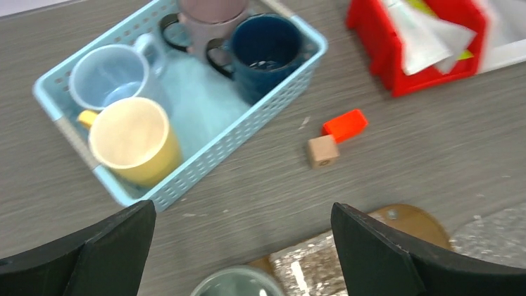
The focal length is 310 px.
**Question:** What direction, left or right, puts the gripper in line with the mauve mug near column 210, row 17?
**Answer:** Left

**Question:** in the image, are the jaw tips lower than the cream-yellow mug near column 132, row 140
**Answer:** Yes

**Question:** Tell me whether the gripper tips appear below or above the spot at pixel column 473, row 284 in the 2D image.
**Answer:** Above

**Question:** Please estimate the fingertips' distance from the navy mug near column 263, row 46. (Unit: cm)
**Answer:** 31.3 centimetres

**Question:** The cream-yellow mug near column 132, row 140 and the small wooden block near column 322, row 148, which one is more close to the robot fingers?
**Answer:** The cream-yellow mug

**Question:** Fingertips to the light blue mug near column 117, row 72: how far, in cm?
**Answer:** 32.1 centimetres

